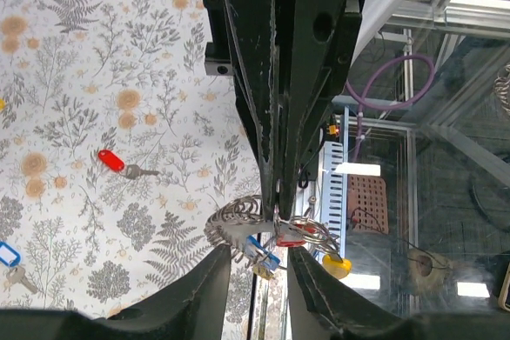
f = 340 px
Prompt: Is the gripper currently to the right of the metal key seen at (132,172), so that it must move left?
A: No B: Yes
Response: B

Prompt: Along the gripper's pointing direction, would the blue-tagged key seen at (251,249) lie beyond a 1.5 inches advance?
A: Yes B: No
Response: B

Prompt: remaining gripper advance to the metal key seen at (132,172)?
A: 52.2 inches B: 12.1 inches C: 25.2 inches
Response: B

